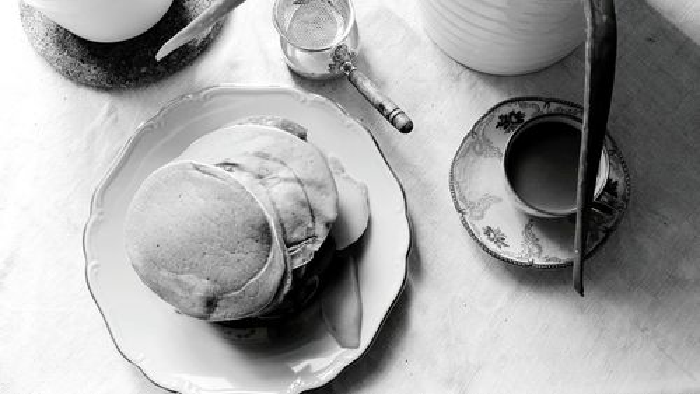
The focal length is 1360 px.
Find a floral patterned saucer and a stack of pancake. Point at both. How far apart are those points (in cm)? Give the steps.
Floral patterned saucer: pixel (499, 206), depth ≈ 105.1 cm
Stack of pancake: pixel (242, 222), depth ≈ 97.0 cm
Offset in the image plane ≈ 19.2 cm
Depth offset = 105.1 - 97.0 = 8.1 cm
Straight-line distance = √(offset in the image plane² + depth offset²) = √(19.2² + 8.1²) = 20.8 cm
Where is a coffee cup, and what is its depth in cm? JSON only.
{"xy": [548, 166], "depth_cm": 103.5}
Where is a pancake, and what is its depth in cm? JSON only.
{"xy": [205, 243], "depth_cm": 98.1}
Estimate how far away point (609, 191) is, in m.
1.039
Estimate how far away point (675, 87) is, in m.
1.073
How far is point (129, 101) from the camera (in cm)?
110.3
